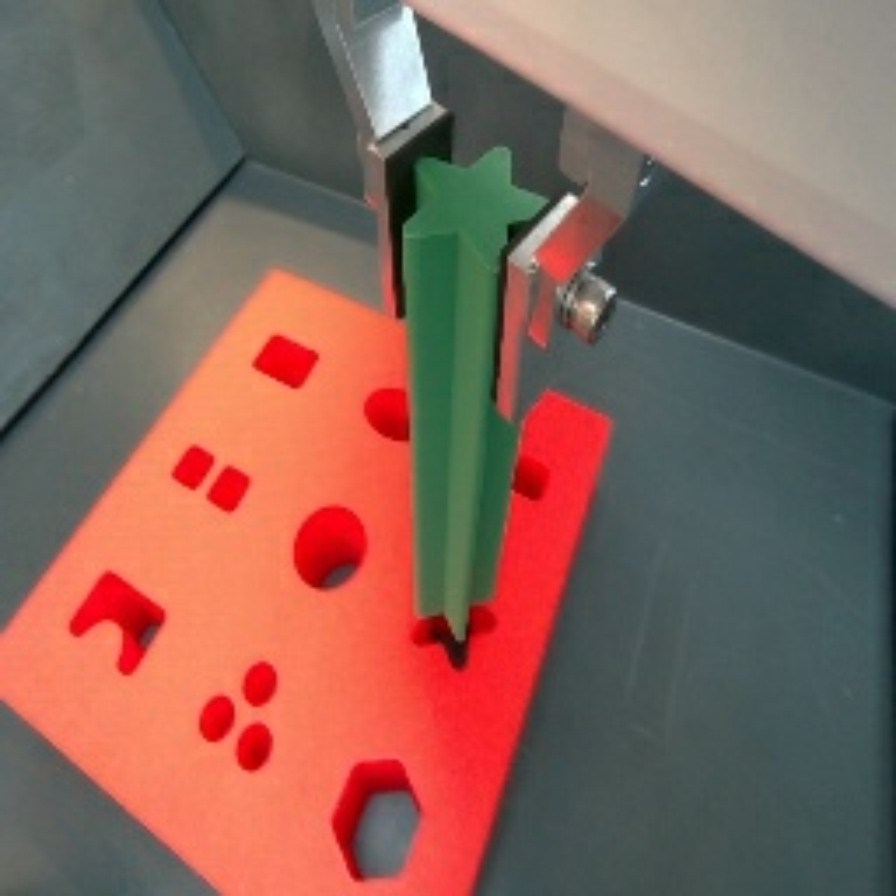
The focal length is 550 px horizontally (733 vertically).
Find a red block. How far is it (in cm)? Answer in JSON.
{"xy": [243, 680], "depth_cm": 23.8}
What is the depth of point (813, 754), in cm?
26.3
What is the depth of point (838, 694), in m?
0.276
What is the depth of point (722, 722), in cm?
27.1
